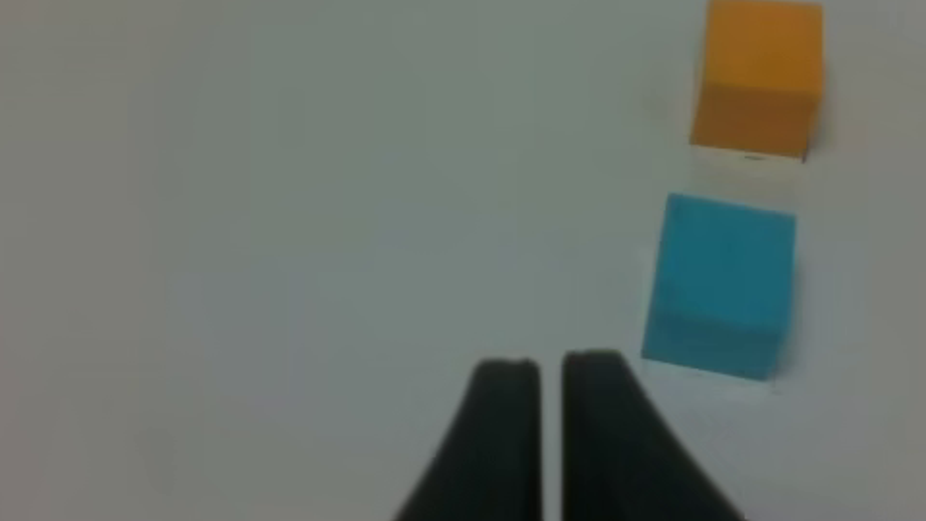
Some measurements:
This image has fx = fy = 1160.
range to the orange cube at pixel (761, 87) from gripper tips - 28.9 cm
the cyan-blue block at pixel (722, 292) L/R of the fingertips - Right
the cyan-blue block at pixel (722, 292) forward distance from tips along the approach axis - 20.5 cm
